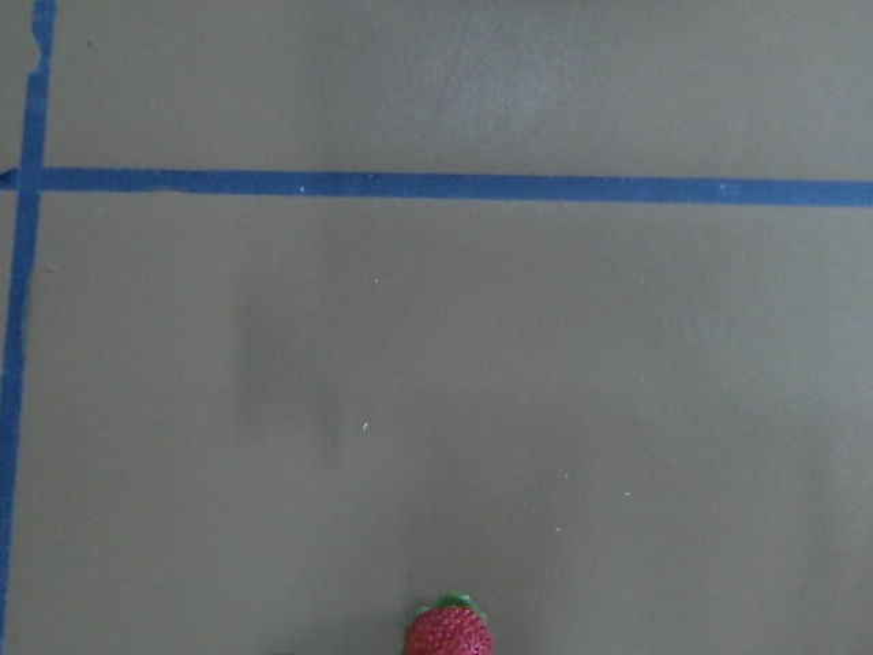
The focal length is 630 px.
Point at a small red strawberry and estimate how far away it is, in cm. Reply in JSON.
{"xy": [453, 628], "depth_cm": 21.8}
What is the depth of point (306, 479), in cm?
24.4
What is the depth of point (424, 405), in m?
0.244
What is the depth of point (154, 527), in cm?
24.5
